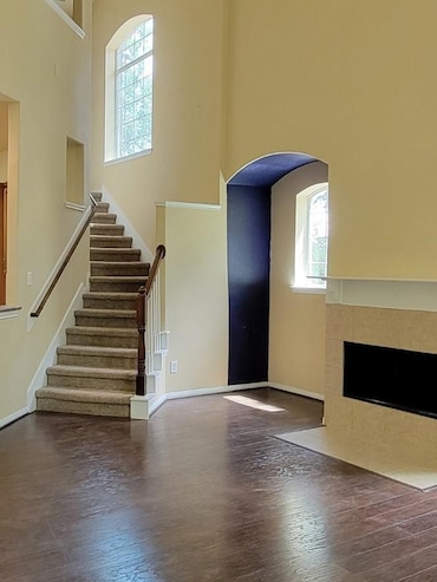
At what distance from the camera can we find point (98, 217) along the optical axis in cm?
876

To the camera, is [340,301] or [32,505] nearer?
[32,505]

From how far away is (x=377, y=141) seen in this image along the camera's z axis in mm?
4919

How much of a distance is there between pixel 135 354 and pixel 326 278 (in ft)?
7.19

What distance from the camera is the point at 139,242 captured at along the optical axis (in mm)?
8253

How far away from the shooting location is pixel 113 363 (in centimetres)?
588

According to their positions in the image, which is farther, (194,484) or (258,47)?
(258,47)

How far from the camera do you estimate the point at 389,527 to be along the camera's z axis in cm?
340

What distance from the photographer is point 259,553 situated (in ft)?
9.78

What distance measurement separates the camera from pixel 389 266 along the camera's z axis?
491cm

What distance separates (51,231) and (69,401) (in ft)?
6.10

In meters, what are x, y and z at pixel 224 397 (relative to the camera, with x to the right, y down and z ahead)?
(0.06, 1.28, 6.59)

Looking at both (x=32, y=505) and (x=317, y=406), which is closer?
(x=32, y=505)

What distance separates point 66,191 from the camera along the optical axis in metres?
6.58

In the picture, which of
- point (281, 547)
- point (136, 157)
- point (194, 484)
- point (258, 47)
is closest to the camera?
point (281, 547)

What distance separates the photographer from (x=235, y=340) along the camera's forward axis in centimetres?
691

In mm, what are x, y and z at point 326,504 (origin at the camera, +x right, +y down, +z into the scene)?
(692, 1395, 3669)

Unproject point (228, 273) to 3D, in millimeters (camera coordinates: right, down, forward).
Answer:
(108, -231, 6745)

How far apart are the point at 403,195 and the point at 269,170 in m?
2.12

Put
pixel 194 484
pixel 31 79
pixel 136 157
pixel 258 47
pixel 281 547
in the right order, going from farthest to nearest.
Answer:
pixel 136 157 → pixel 258 47 → pixel 31 79 → pixel 194 484 → pixel 281 547

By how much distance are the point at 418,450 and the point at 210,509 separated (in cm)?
213

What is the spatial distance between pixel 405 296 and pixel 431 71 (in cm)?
186

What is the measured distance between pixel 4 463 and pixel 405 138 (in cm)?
424
